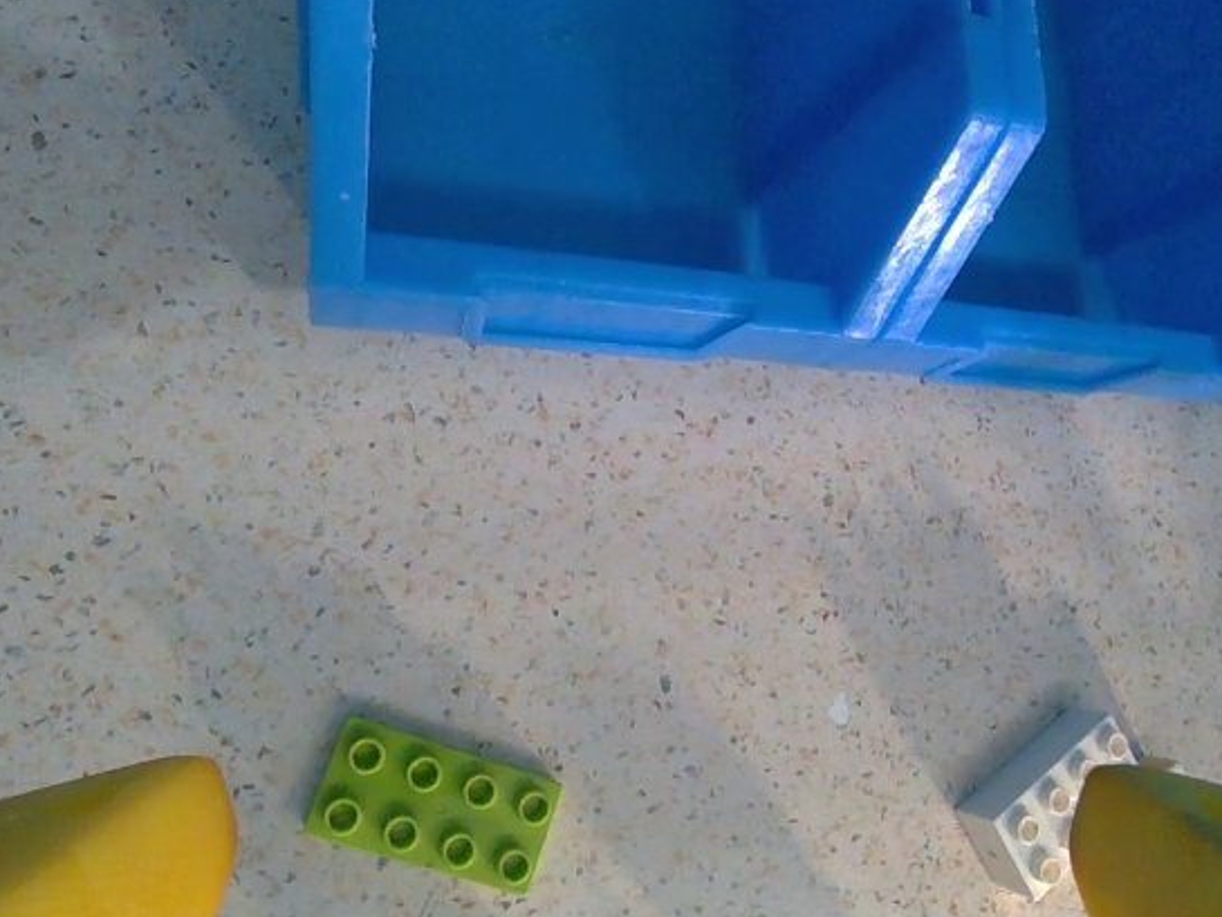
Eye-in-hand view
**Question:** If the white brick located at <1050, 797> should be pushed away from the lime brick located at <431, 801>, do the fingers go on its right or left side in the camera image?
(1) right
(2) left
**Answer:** 2

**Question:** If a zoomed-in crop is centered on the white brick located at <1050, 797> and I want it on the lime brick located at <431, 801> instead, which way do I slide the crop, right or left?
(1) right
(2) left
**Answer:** 2

